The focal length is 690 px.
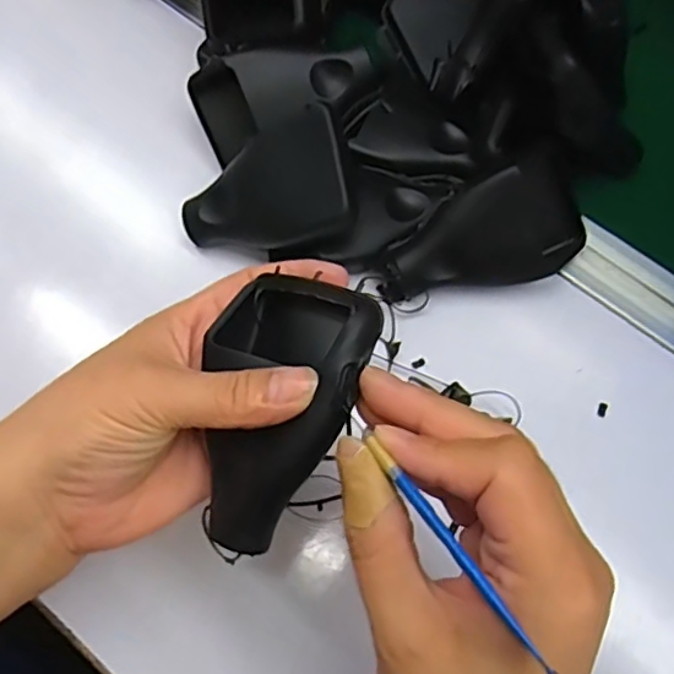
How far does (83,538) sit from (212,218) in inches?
7.11

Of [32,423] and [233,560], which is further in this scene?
[233,560]

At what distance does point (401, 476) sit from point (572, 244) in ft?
0.702

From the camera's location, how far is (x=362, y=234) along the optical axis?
14.55 inches

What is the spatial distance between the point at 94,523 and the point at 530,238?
0.823 ft

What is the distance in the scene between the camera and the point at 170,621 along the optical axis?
1.049 feet

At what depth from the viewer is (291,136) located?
346 mm

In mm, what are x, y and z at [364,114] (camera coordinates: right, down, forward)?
(16, -125, 387)

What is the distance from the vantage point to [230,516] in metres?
0.258

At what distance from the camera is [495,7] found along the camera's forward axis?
0.361 meters

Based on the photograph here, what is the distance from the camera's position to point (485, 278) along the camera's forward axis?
1.200 feet

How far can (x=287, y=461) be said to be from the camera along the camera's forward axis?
0.246m

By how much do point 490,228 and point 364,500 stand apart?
19.2 centimetres

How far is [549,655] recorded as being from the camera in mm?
187

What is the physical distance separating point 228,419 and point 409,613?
8.9cm

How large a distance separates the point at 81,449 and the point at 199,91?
0.233 meters

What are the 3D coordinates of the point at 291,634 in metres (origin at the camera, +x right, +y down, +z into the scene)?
(-0.021, 0.138, 0.320)

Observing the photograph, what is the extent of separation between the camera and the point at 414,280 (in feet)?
1.186

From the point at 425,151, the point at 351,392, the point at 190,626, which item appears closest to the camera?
the point at 351,392

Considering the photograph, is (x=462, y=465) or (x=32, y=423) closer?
(x=462, y=465)

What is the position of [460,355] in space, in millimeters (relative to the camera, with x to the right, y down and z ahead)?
(66, 10, 369)

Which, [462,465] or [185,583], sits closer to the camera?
[462,465]

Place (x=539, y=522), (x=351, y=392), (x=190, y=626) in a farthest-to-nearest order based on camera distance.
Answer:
(x=190, y=626) → (x=351, y=392) → (x=539, y=522)
